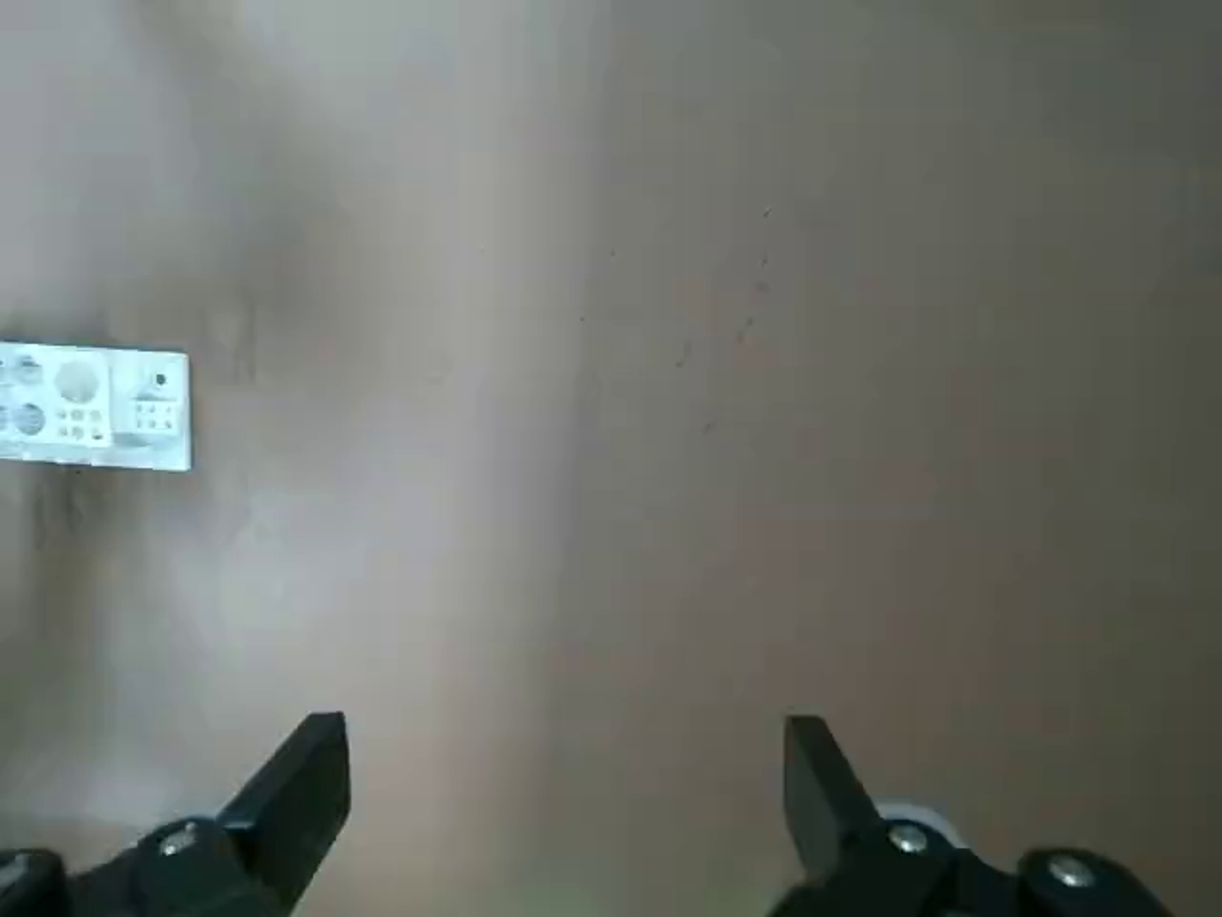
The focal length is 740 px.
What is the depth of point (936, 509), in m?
0.592
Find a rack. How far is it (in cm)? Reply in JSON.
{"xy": [96, 405], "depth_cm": 61.1}
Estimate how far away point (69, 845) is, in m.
0.685
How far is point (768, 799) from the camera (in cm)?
63.4
